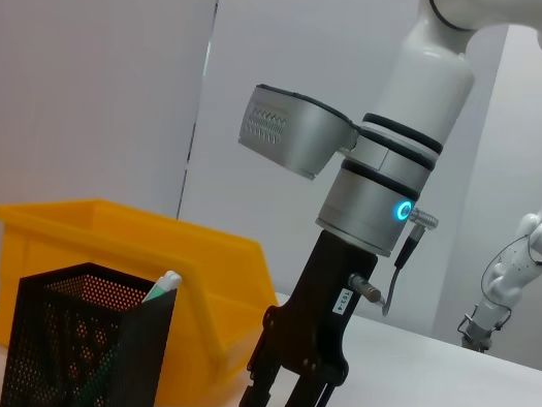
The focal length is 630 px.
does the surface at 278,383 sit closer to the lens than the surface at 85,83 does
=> yep
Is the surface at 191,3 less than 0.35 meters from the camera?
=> nope
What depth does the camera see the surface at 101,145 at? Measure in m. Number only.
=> 0.742
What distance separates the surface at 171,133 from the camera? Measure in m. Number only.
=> 0.880
